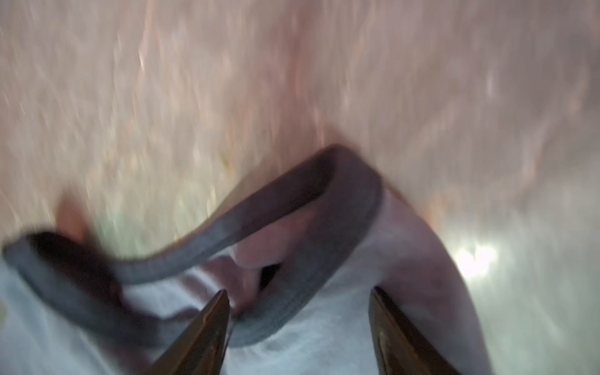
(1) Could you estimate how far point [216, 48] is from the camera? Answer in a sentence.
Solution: Point [216, 48] is at a depth of 110 millimeters.
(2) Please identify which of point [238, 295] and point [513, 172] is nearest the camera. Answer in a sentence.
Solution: Of point [238, 295] and point [513, 172], the camera is closer to point [513, 172].
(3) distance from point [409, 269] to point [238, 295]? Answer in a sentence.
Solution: Measured in 3D, the distance from point [409, 269] to point [238, 295] is 89 millimeters.
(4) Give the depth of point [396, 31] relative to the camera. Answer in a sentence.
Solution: The image puts point [396, 31] at a depth of 82 millimeters.
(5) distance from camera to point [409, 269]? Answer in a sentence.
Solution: From the viewpoint of this photo, point [409, 269] is 88 millimeters away.
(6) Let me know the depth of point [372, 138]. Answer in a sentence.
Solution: Seen from the camera, point [372, 138] lies at a depth of 90 millimeters.
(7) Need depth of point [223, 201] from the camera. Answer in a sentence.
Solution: The camera depth at point [223, 201] is 119 millimeters.
